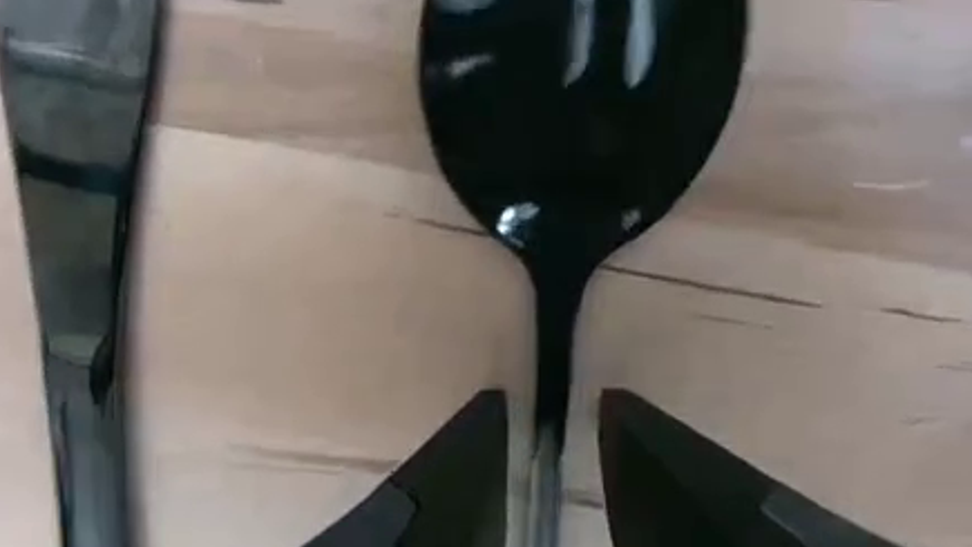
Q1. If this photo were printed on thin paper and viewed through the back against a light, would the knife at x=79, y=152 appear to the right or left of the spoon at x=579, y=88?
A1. Right.

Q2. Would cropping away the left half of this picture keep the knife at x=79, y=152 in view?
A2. No.

